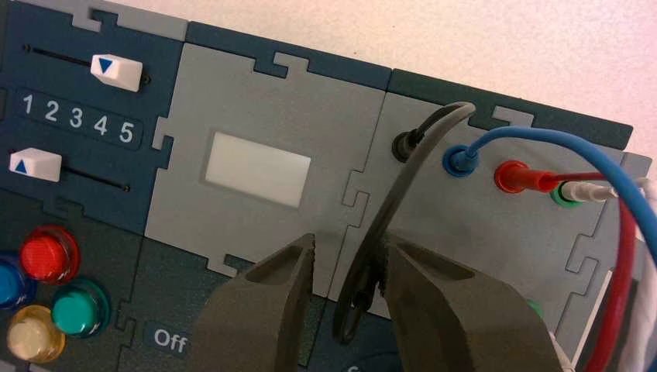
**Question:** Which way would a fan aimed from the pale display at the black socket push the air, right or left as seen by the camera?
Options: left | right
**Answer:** right

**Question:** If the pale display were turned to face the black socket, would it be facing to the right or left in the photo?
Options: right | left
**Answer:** right

